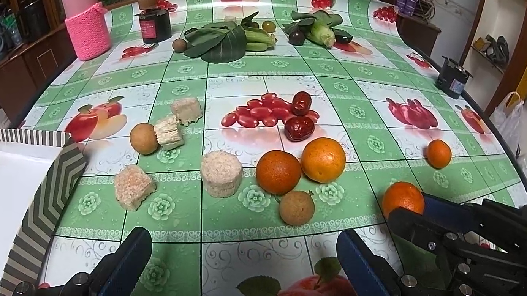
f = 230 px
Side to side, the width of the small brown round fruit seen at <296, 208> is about 0.022 m.
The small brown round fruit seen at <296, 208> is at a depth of 0.141 m.
